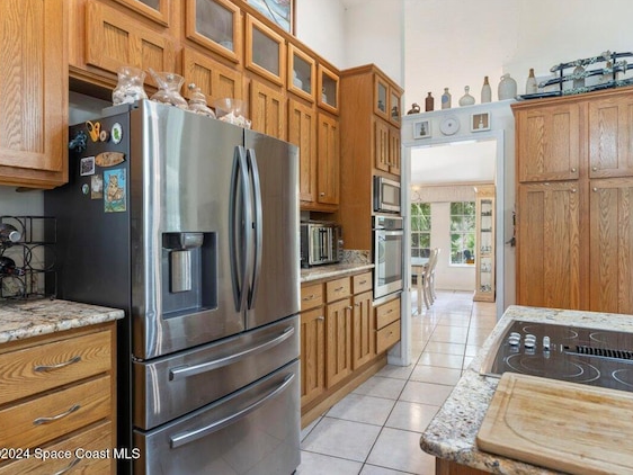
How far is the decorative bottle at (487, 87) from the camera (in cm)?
352.0
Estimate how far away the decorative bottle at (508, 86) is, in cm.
339.6
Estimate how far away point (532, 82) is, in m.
3.24
